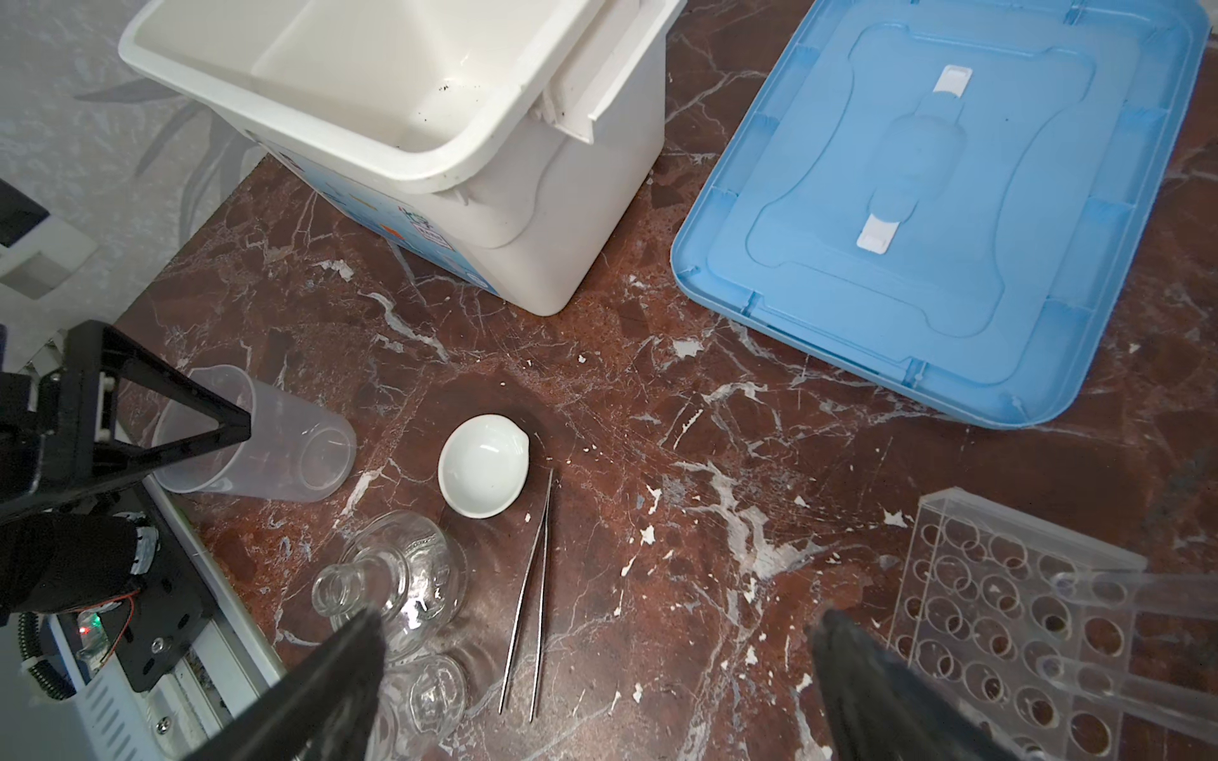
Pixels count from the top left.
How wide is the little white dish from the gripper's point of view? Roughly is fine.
64mm
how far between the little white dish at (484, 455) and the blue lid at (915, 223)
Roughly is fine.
334mm
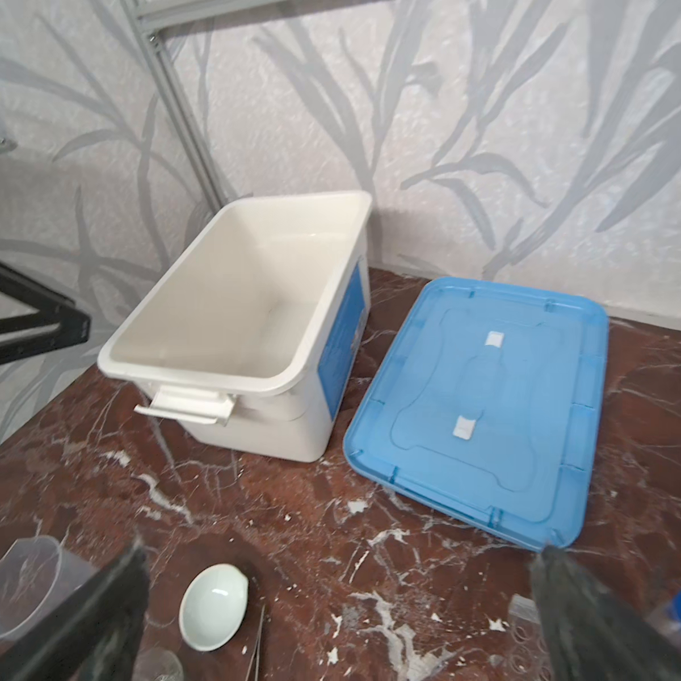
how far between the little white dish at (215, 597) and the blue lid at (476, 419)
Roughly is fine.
325mm
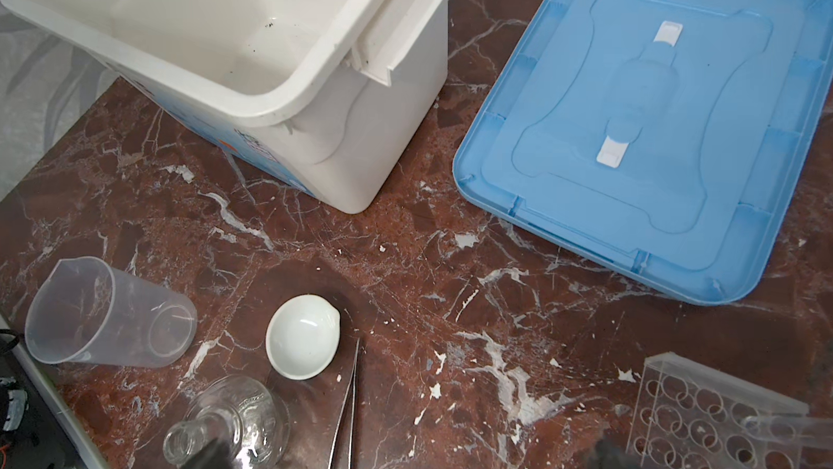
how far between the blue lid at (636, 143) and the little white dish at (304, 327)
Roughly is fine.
331mm
